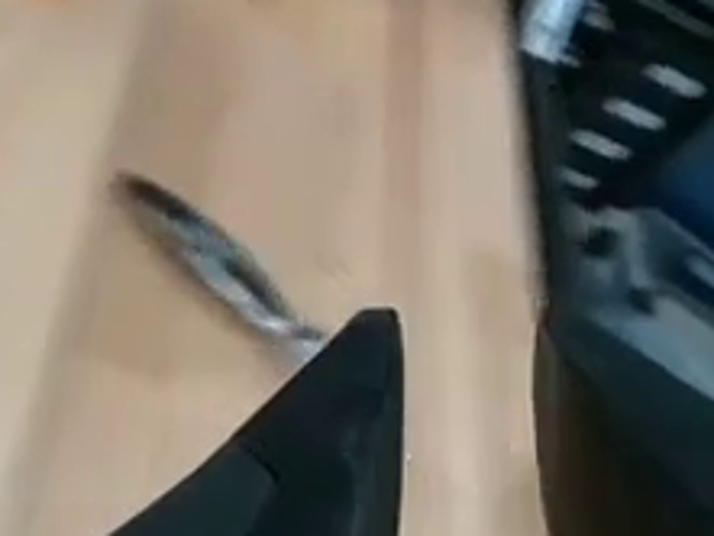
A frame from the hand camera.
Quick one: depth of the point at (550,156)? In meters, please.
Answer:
Estimated at 0.627 meters.
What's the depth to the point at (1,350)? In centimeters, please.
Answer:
Close to 32.8 centimeters.
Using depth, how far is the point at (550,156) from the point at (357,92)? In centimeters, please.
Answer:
Looks like 13.3 centimeters.
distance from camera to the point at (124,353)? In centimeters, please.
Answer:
Approximately 40.4 centimeters.
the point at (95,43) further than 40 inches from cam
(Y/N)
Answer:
N
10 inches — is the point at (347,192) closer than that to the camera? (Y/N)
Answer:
N
